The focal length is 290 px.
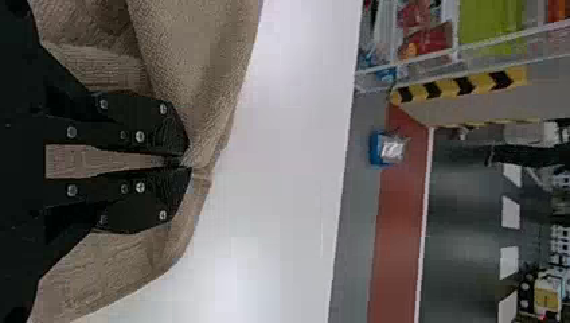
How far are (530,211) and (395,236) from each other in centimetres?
761.3

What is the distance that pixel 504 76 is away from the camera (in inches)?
65.14

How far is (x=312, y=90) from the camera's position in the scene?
1.151 ft

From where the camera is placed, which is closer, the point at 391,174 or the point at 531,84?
the point at 531,84

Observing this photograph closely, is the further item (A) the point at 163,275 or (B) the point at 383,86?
(B) the point at 383,86

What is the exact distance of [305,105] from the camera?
34.3 cm

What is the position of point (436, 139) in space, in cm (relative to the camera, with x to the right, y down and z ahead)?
(147.3, -21.1, 291.5)

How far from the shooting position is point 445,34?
1345 millimetres

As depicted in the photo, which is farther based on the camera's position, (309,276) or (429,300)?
(429,300)

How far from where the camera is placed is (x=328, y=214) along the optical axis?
36.9 cm

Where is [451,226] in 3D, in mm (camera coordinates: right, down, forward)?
(1790, 736, 3212)

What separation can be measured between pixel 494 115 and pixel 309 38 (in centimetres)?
235.6

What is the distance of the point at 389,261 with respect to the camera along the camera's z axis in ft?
7.318

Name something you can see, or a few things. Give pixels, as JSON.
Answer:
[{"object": "towel", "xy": [202, 74]}]

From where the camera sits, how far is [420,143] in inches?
103.38

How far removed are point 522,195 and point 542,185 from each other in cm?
351.9

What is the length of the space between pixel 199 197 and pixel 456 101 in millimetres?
2231

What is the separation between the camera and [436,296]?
2909mm
